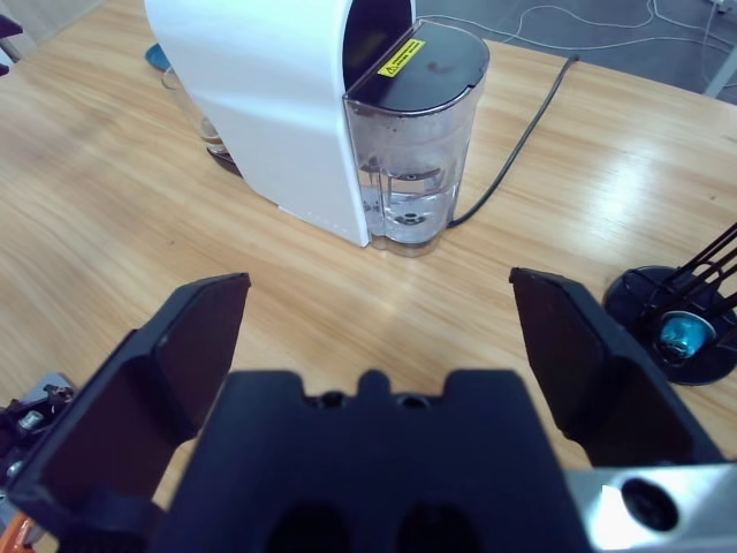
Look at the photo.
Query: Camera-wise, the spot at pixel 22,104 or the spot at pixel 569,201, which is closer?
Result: the spot at pixel 569,201
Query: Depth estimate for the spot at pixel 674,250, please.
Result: 33.3 centimetres
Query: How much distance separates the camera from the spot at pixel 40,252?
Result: 41.0 centimetres
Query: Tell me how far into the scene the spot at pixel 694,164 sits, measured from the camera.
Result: 37.8 centimetres
